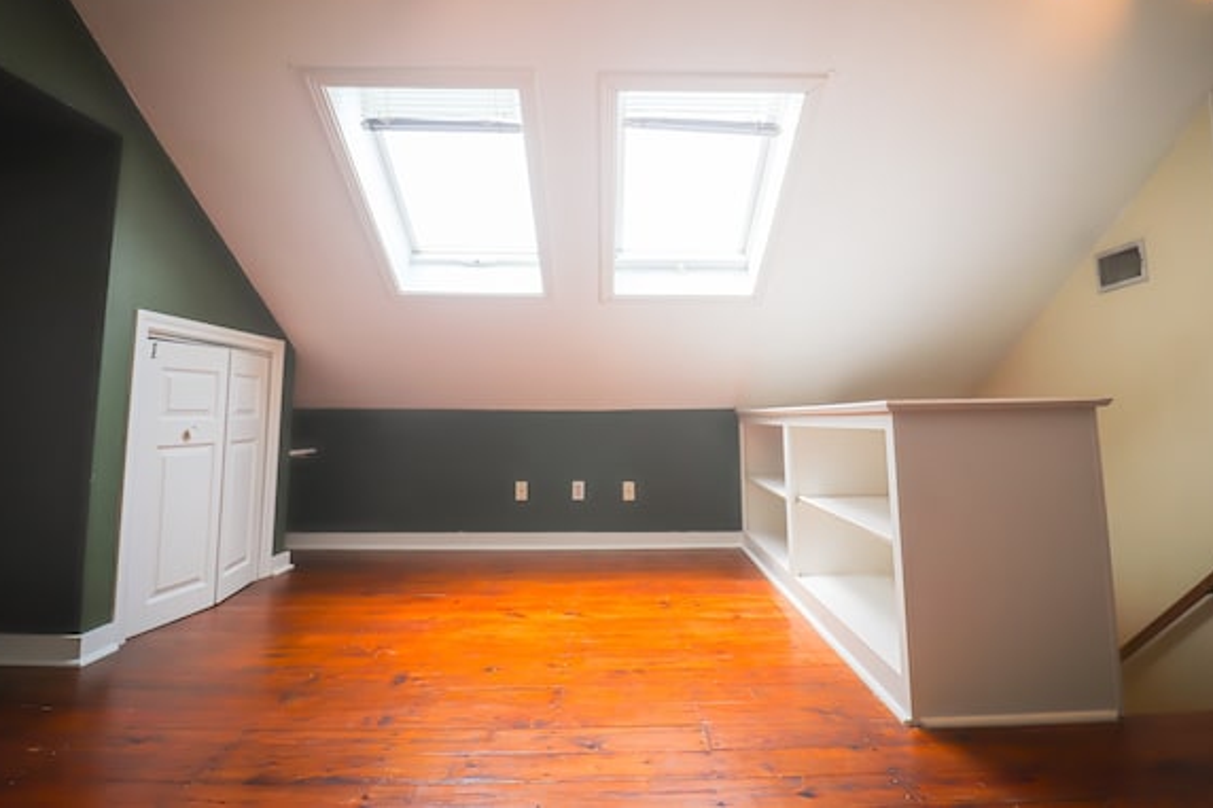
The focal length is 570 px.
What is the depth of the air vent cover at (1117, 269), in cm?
255.5
